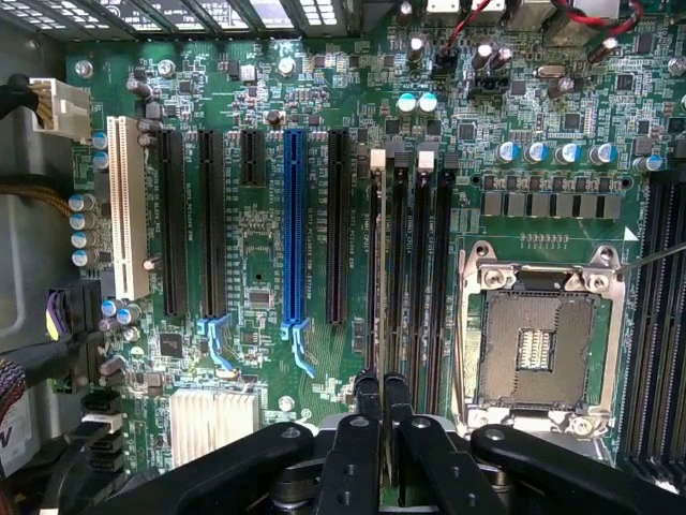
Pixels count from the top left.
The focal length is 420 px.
Work out how far the ram at (383, 279) is from the camera's viewpoint. Measure in inches. -> roughly 7.8 in
Depth reading at the spot at (211, 342), in inches? -> roughly 7.9 in
what is distance of the empty processor socket at (536, 343) to the camera
Measure in inches. -> roughly 7.9 in
Hey, which is nearer the camera, the spot at (334, 91) or the spot at (351, 426)? -> the spot at (351, 426)
The ram at (383, 279) to the empty processor socket at (536, 343), how far, in inches? -> roughly 3.1 in
How much distance separates the camera from the spot at (86, 105), in inches? -> roughly 8.0 in
So how far away from us is the green motherboard at (257, 231) in this picture, in inches? -> roughly 8.1 in
How far away from the viewer does the spot at (562, 342) sit, in inches? -> roughly 7.8 in
